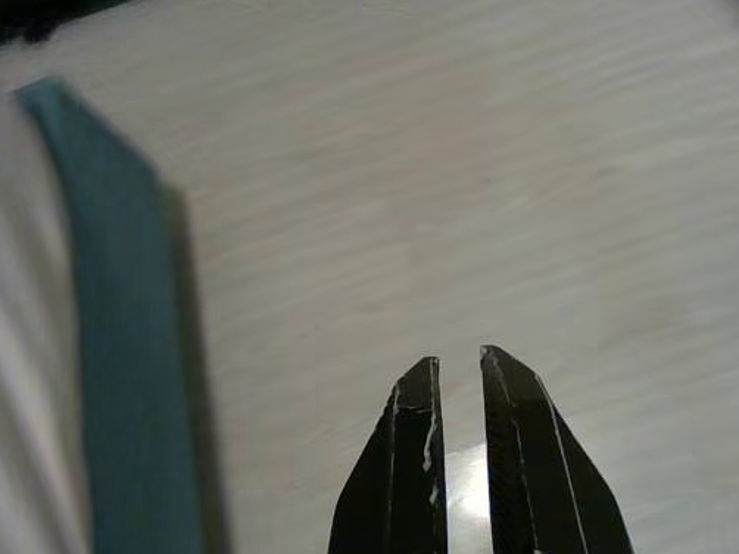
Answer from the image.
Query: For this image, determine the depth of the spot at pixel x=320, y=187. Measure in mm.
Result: 870 millimeters
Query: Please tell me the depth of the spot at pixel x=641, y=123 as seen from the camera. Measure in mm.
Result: 802 millimeters
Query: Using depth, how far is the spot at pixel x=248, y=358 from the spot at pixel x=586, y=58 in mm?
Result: 638 millimeters
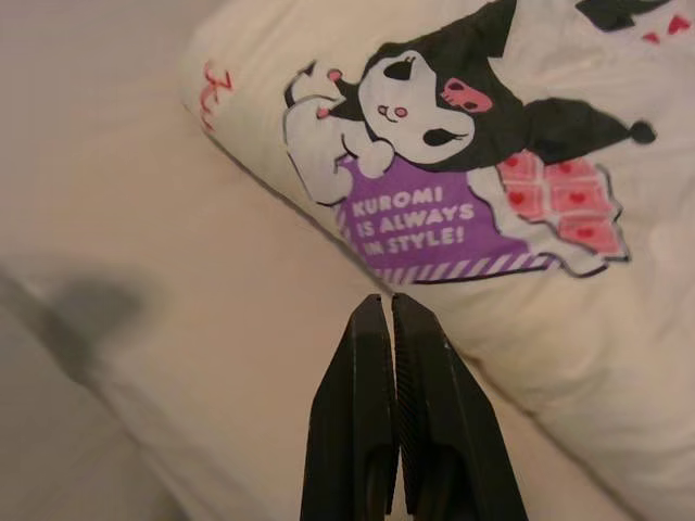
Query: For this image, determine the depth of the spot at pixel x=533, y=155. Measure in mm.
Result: 279 millimeters
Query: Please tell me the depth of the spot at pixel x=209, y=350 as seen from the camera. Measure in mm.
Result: 299 millimeters
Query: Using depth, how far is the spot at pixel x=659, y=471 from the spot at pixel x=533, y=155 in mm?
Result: 183 millimeters
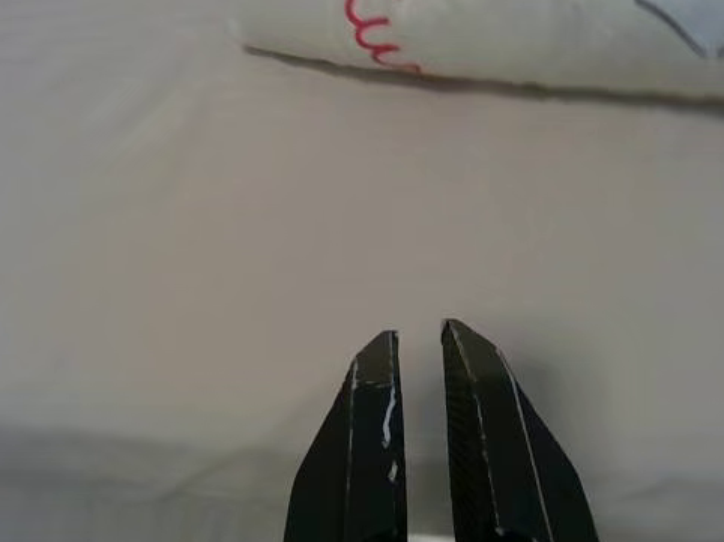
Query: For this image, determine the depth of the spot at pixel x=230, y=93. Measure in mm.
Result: 343 millimeters
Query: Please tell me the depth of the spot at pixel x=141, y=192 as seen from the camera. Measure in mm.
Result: 325 millimeters
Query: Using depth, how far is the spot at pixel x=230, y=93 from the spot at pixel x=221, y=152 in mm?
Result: 40 millimeters
